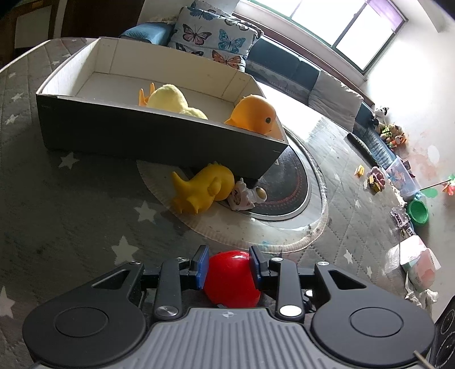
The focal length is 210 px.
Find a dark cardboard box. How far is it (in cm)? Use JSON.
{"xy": [159, 136], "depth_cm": 18.8}
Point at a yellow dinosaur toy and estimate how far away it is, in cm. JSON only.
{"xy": [202, 187], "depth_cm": 18.3}
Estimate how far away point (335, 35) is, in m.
1.854
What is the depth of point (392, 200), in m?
0.520
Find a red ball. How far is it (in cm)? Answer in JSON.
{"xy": [232, 281], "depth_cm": 14.2}
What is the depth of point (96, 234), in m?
0.153
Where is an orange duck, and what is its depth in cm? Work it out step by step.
Location: (253, 116)
Endpoints: (234, 107), (276, 119)
Span in the image = √((276 − 234)² + (119 − 107)²) = 44 px
Physical span ≈ 4.8 cm
Depth = focal length × physical span ÷ span in the image = 210 × 4.8 ÷ 44 = 22.9 cm
